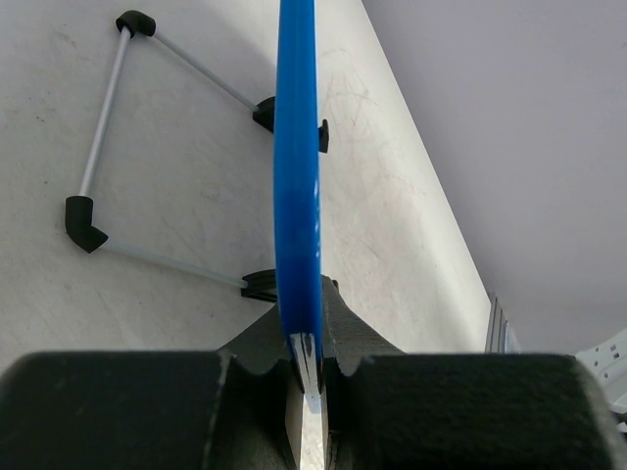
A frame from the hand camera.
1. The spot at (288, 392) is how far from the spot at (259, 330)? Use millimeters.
28 mm
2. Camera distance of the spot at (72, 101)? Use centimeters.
18.7 cm
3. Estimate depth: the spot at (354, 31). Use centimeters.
59.2 cm
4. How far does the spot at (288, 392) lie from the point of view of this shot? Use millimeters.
65 mm
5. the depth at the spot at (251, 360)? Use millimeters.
72 mm
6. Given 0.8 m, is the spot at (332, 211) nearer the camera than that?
yes
